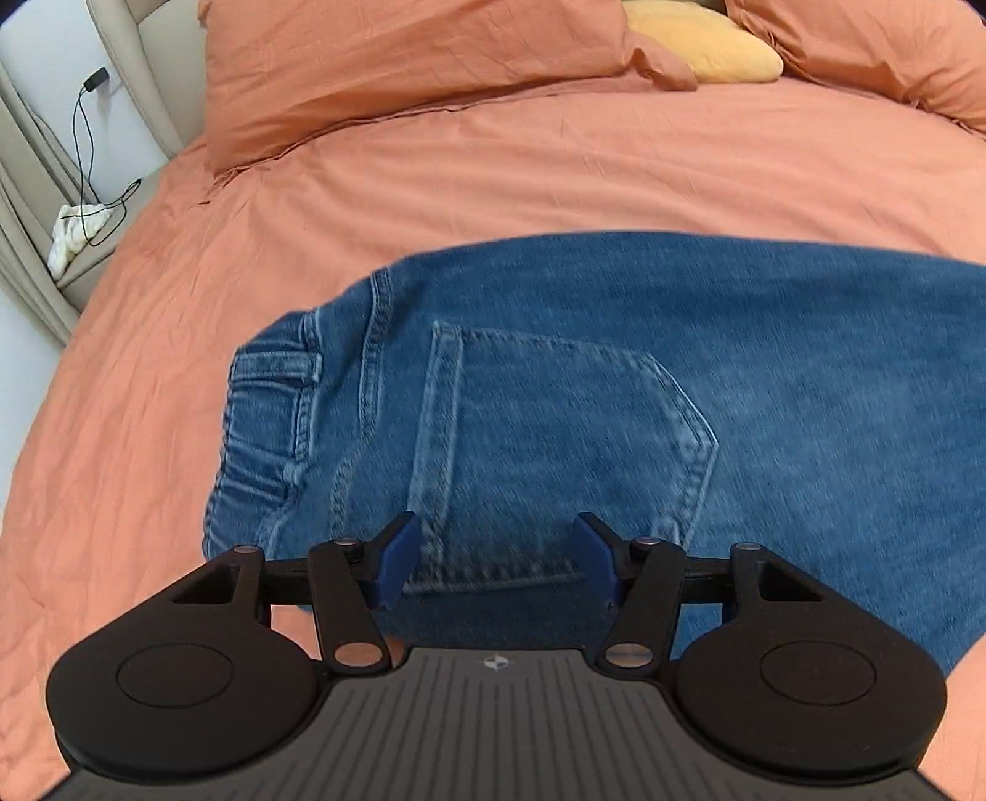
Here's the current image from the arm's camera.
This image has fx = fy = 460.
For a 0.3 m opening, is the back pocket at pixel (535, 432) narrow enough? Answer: yes
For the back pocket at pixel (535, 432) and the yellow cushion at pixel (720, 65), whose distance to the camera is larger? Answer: yellow cushion
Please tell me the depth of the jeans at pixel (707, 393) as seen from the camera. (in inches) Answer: 8.0
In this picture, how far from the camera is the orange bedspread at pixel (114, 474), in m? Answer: 0.280
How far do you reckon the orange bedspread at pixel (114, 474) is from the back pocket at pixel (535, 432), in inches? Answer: 13.6
